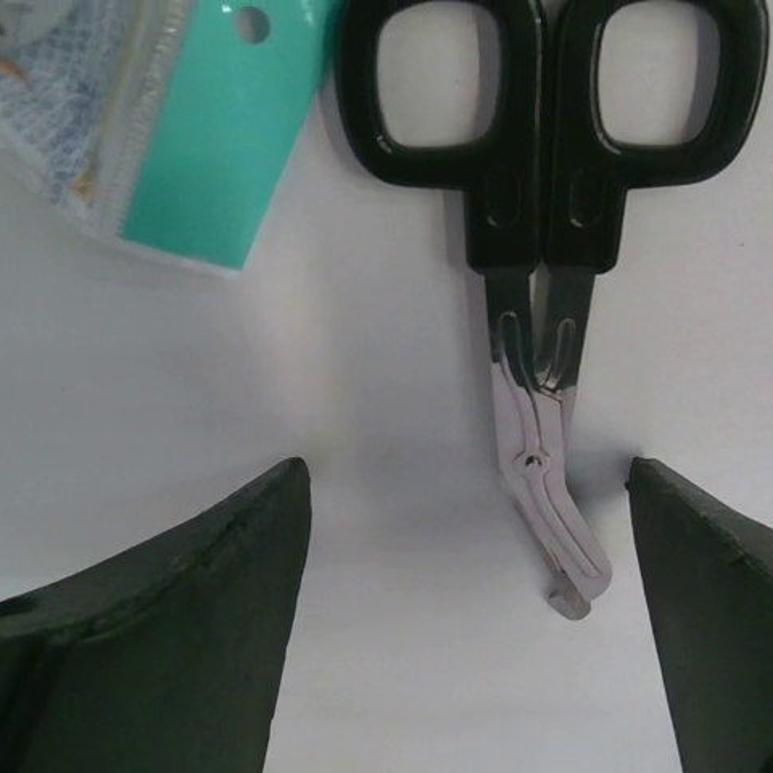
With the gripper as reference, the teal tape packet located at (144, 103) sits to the left.
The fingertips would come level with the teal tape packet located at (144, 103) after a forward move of 0.010 m.
